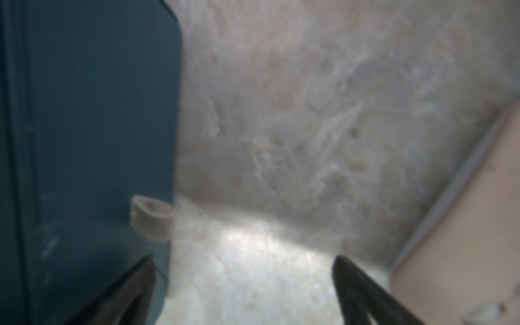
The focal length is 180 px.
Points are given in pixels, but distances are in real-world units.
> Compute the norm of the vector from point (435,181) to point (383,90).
5.0 cm.
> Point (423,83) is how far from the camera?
8.7 cm.
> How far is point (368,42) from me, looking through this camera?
9.0 cm.
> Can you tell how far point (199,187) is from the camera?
12.3 cm.
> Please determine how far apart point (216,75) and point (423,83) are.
10.6 cm.
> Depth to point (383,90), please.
9.1 cm.
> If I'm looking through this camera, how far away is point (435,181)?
9.1 cm.
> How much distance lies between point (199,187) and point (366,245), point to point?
10.6 cm.
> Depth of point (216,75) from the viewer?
11.0 cm.
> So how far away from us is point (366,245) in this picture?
10.3 cm.
